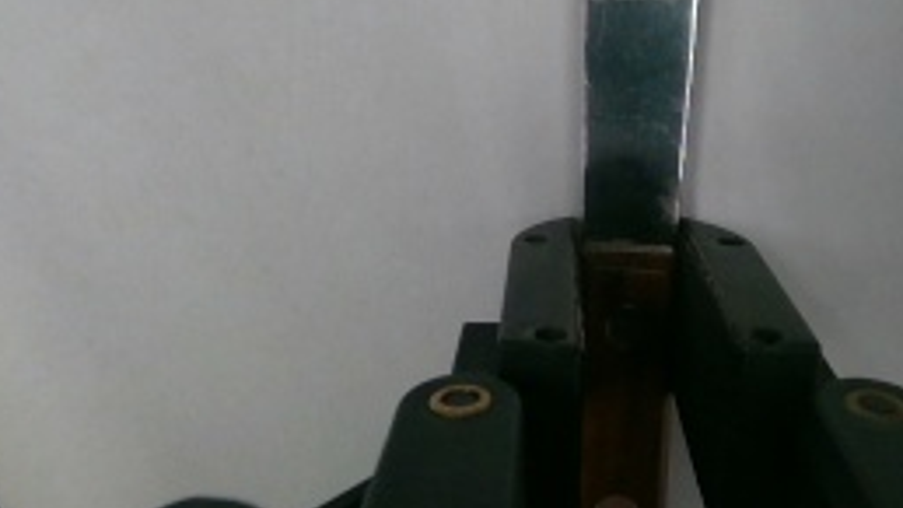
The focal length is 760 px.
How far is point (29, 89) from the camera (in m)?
0.10
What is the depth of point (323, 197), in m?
0.10
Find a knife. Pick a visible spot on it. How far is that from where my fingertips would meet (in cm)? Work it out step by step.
Where the fingertips would meet: pixel (609, 268), depth ≈ 11.2 cm
Knife: pixel (645, 68), depth ≈ 8.3 cm
Ahead = object depth - fingertip depth = 8.3 - 11.2 = -2.9 cm
Right of the fingertips ≈ 0.2 cm
Down from the fingertips ≈ -2.3 cm
Total distance = sqrt(ahead^2 + right^2 + down^2) = sqrt((-2.9)^2 + 0.2^2 + (-2.3)^2) = 3.7 cm
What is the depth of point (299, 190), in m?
0.10
